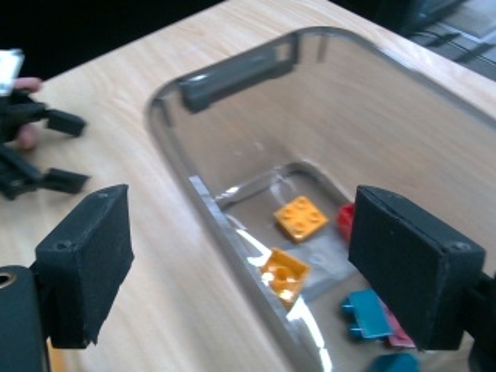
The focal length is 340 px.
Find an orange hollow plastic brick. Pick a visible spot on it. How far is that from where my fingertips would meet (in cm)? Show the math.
Where the fingertips would meet: pixel (239, 205), depth ≈ 11.2 cm
Orange hollow plastic brick: pixel (301, 219), depth ≈ 28.5 cm
Ahead = object depth − fingertip depth = 28.5 − 11.2 = 17.3 cm
Right of the fingertips ≈ 6.6 cm
Down from the fingertips ≈ 2.2 cm
Straight-line distance = √(ahead² + right² + down²) = √(17.3² + 6.6² + 2.2²) = 18.6 cm
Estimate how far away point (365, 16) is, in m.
1.317
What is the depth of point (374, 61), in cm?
22.7
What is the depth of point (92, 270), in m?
0.073
